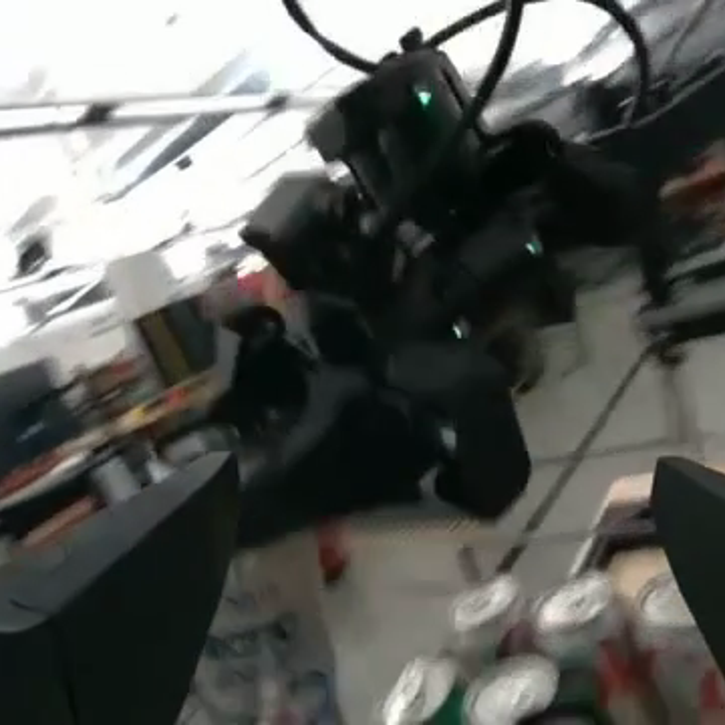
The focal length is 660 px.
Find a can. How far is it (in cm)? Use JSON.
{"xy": [415, 685], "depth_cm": 38.7}
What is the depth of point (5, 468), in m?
2.900
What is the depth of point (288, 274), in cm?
25.9
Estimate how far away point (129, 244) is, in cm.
458.2
